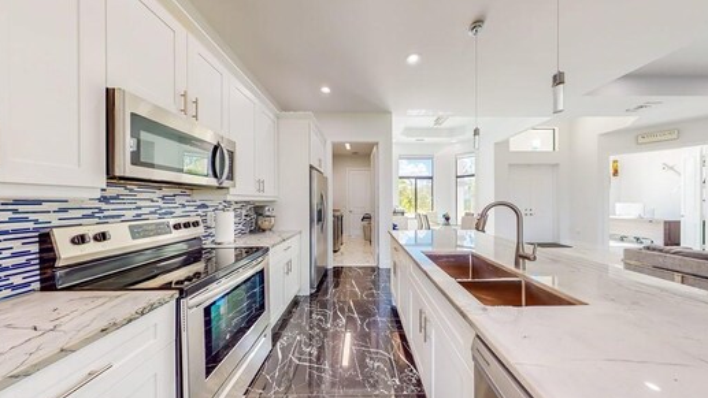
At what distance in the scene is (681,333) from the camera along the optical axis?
725 millimetres

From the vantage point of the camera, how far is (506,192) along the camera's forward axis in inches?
261

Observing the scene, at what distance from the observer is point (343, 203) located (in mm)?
8398

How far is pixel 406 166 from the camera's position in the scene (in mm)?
9000

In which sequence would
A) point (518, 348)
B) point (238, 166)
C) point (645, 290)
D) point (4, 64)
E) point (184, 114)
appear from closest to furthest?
point (518, 348), point (4, 64), point (645, 290), point (184, 114), point (238, 166)

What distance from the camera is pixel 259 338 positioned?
205 centimetres

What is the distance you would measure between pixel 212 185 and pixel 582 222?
25.4 ft

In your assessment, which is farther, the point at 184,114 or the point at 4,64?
the point at 184,114

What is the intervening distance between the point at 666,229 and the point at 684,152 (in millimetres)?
2167

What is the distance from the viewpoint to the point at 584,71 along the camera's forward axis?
3.26m

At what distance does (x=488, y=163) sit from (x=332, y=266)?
181 inches

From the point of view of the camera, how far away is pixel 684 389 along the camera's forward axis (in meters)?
0.51

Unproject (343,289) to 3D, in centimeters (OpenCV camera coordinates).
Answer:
(-13, 124, 383)

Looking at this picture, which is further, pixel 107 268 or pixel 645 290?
pixel 107 268

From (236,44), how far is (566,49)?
3.33m

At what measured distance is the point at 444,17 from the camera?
2.35 meters

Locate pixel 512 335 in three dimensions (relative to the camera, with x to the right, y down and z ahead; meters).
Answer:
(0.43, 0.37, 0.74)

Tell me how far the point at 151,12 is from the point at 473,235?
2922mm

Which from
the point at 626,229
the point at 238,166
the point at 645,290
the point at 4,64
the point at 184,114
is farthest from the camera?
the point at 626,229

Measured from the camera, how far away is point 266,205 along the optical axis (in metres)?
3.69

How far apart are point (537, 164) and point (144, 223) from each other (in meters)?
7.99

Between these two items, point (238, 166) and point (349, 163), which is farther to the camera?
point (349, 163)

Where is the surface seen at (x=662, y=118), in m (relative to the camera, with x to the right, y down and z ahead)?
(5.58, -1.46, 4.89)
